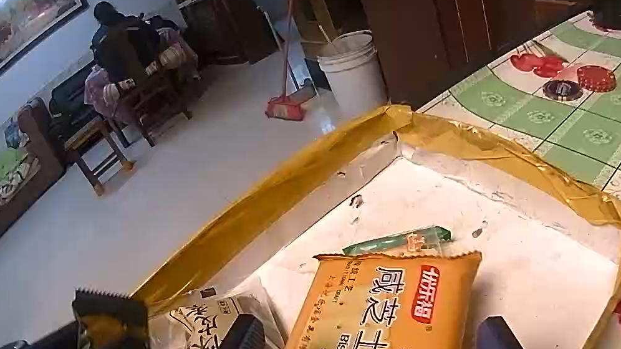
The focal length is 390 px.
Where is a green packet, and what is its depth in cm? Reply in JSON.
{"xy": [424, 240], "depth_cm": 19.5}
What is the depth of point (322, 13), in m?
1.82
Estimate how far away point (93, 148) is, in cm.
306.5
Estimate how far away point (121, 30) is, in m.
2.12
